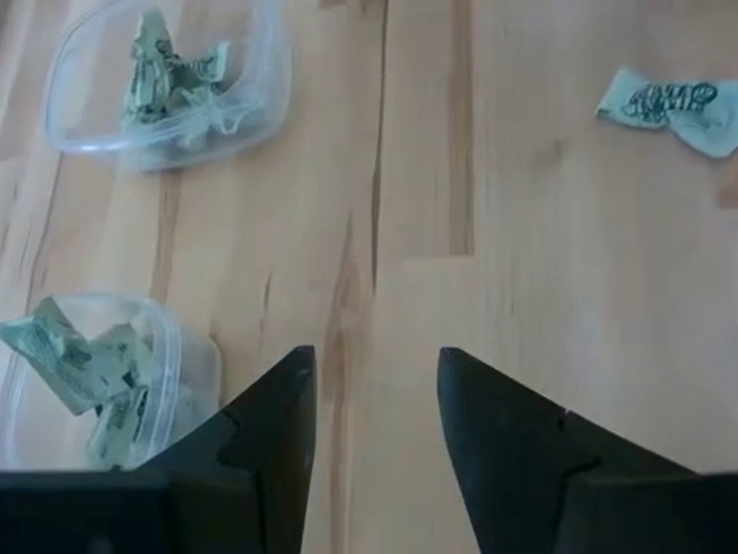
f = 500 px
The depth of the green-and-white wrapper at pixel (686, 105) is 19.9 cm.
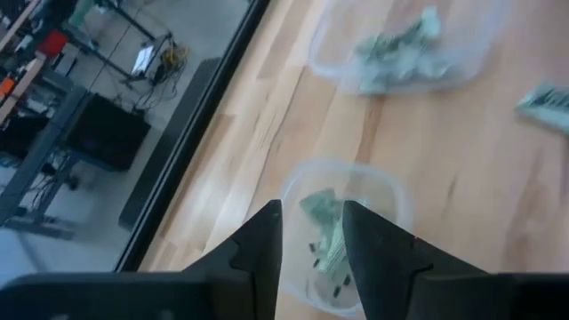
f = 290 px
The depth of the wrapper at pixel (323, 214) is 20.0 cm.
